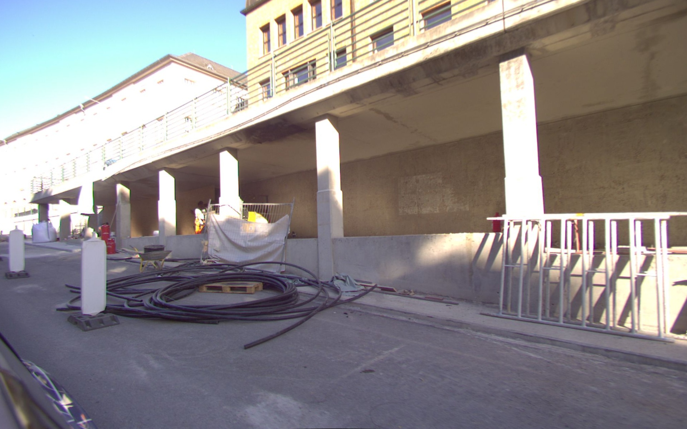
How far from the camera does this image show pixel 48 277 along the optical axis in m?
9.15

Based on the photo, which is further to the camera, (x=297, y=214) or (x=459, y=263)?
(x=297, y=214)

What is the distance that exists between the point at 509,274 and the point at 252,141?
24.5 ft

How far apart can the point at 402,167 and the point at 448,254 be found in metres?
6.50

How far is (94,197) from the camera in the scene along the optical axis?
18.8 metres

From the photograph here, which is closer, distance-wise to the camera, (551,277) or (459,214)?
(551,277)

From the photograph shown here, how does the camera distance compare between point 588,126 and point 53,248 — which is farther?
point 53,248

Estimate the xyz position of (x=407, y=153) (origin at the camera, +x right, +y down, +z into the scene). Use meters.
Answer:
(2.36, -1.99, 12.21)

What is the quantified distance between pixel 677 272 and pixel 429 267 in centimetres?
325

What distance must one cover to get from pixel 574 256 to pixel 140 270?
10104 mm

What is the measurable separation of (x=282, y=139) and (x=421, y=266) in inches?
239

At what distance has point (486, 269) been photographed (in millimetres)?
5800

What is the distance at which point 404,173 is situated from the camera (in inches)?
482

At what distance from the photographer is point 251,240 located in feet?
32.2

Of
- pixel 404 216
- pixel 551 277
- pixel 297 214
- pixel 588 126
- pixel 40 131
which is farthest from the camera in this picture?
pixel 40 131

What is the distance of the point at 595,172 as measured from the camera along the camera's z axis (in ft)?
28.8

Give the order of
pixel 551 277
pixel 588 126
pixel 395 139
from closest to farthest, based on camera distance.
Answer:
pixel 551 277, pixel 588 126, pixel 395 139

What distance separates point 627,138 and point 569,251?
5228mm

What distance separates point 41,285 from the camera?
26.3 feet

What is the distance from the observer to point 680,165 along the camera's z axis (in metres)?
7.79

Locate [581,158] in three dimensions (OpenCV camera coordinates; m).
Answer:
(6.07, -1.32, 8.89)

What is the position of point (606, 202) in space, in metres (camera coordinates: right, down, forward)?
(6.49, -0.26, 8.64)

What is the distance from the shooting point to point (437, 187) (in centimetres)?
1147
